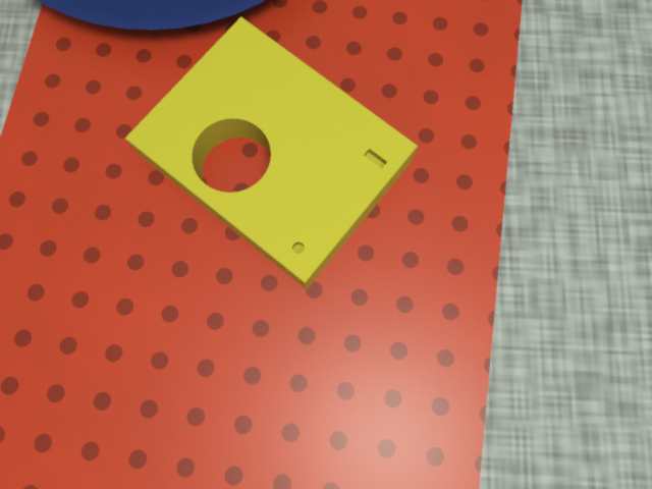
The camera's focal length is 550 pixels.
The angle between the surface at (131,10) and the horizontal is 22 degrees.
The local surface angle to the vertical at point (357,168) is 90 degrees.
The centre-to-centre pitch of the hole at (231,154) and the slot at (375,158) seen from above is 3 inches.
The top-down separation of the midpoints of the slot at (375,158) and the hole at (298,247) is 2 inches.
